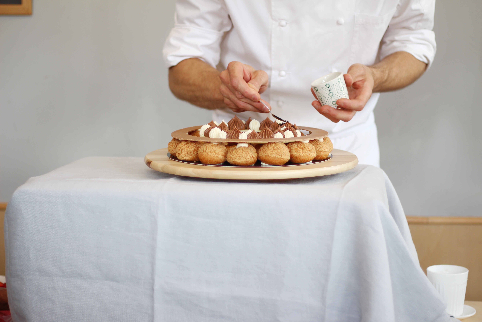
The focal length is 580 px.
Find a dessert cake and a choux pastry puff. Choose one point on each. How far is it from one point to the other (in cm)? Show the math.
Dessert cake: at (249, 146), depth: about 99.5 cm
Choux pastry puff: at (274, 153), depth: about 97.6 cm
Difference in the image plane: about 4.3 cm
Depth difference = 99.5 - 97.6 = 1.9 cm
Total distance = sqrt(difference in the image plane^2 + depth difference^2) = sqrt(4.3^2 + 1.9^2) = 4.7 cm
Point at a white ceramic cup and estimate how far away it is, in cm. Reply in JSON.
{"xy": [450, 285], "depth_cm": 129.4}
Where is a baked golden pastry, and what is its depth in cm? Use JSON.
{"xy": [242, 155], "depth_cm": 97.9}
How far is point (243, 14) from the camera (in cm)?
146.6
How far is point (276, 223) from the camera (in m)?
0.907
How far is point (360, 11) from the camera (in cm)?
143.9
